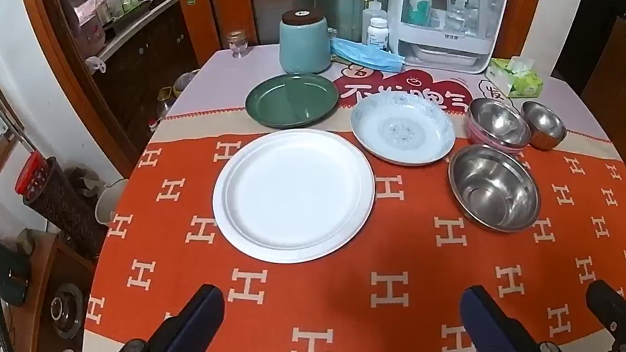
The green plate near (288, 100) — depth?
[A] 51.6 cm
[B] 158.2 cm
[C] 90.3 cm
A
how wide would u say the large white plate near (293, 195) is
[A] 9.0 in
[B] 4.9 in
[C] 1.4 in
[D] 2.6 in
A
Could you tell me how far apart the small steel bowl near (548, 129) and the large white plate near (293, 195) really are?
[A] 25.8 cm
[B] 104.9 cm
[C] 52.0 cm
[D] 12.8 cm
C
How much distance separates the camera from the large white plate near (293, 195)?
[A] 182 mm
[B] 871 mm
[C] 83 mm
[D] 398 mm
D
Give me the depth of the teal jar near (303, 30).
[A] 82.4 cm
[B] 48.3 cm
B
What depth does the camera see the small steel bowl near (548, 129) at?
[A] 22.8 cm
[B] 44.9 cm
B
